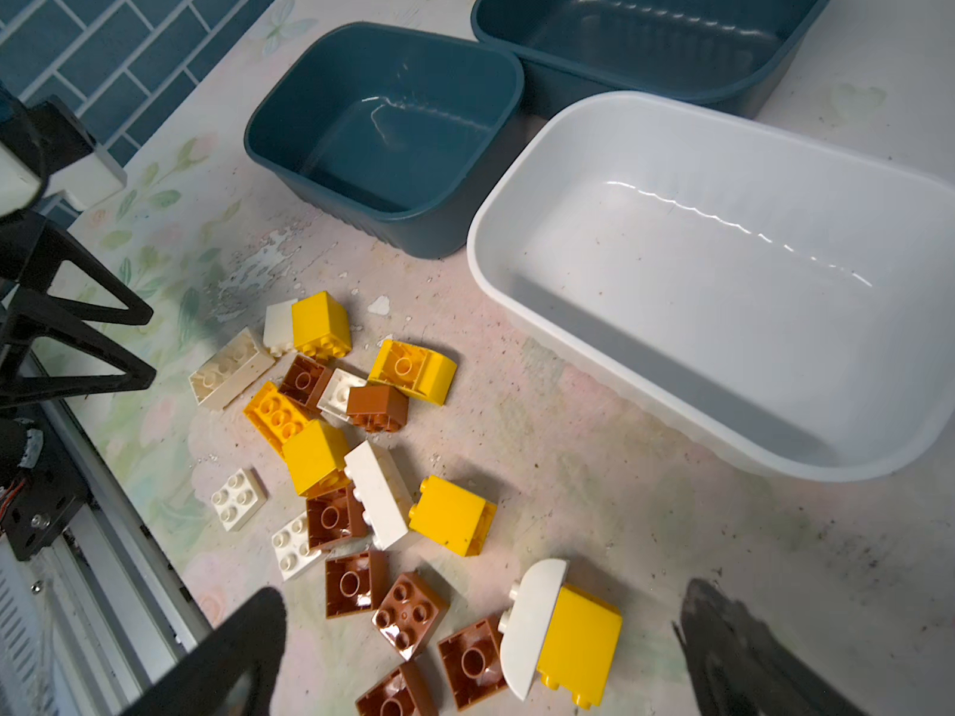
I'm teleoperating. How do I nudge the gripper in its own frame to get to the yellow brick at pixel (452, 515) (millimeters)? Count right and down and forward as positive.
-11, 86, 113

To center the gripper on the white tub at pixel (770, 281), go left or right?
right

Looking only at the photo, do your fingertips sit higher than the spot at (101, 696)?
Yes.

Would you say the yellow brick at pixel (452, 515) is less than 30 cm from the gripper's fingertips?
Yes.

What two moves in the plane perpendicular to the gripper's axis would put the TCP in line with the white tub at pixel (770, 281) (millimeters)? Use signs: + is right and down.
193, -21

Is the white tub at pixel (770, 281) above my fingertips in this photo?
Yes.

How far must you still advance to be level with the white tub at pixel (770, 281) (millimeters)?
194

